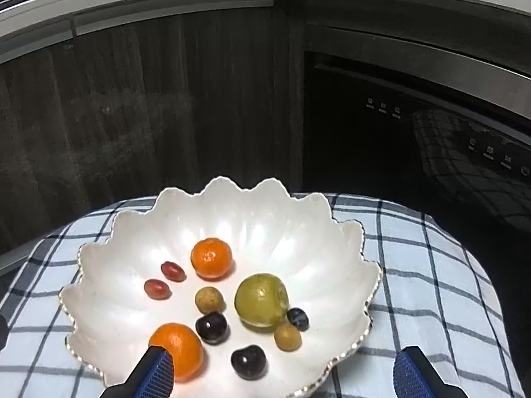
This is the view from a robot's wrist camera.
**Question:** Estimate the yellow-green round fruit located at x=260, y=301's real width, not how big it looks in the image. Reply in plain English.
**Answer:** Edge to edge, the yellow-green round fruit located at x=260, y=301 spans 0.047 m.

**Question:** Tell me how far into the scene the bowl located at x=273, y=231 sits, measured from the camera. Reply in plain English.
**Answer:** In camera coordinates, the bowl located at x=273, y=231 has a depth of 0.395 m.

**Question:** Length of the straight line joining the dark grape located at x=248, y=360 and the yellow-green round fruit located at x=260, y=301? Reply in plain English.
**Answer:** The dark grape located at x=248, y=360 and the yellow-green round fruit located at x=260, y=301 sit about 0.052 m from each other.

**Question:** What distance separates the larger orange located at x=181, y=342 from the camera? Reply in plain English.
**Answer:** Measured from the camera, the larger orange located at x=181, y=342 is 0.263 m away.

